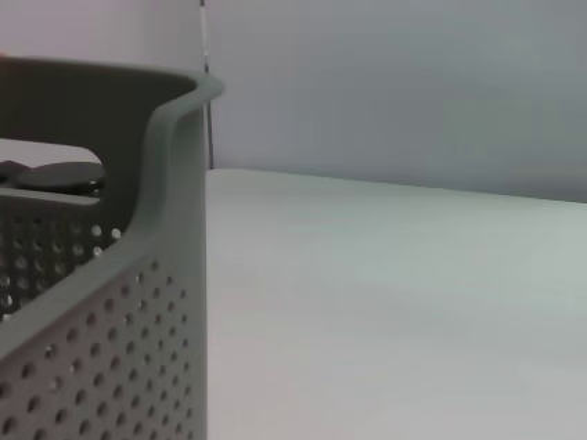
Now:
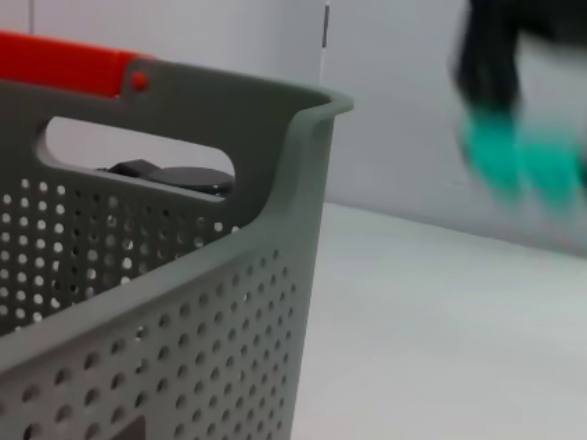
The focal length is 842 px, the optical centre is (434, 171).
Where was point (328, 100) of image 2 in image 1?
[194, 86]
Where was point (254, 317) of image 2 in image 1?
[139, 337]
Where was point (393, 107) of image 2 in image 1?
[286, 60]
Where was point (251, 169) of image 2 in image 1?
[119, 169]
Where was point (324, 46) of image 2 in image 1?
[202, 4]
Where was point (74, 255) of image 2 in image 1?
out of view
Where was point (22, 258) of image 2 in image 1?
out of view
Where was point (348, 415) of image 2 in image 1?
[271, 398]
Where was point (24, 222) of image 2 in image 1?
out of view
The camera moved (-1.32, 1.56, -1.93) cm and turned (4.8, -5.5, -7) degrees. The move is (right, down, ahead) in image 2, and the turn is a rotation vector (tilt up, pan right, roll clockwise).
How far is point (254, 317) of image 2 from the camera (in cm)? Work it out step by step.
Match in image 1: (139, 337)
Lens distortion: small
With the camera's turn undone = (139, 337) rotated by (-4.8, 5.5, 7) degrees = (201, 373)
Parallax in y = 373 − 317 = 56 px
Pixels from centre = 373 − 171 = 202 px
Depth = (focal length × move down − pixels from centre × move ahead) / parallax = (842 × 1.56 − 202 × (-1.93)) / 56 = (1313.52 − (-389.86)) / 56 = 1703.38 / 56 = 30.4 cm
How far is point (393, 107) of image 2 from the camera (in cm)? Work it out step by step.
Match in image 1: (286, 60)
Lens distortion: small
With the camera's turn undone = (286, 60) rotated by (-4.8, 5.5, 7) degrees = (379, 120)
Parallax in x = 379 − 393 = -14 px
Pixels from centre = 379 − 434 = -55 px
Depth = (focal length × move right − pixels from centre × move ahead) / parallax = (842 × (-1.32) − (-55) × (-1.93)) / (-14) = (-1111.44 − 106.15) / (-14) = -1217.59 / (-14) = 87.0 cm
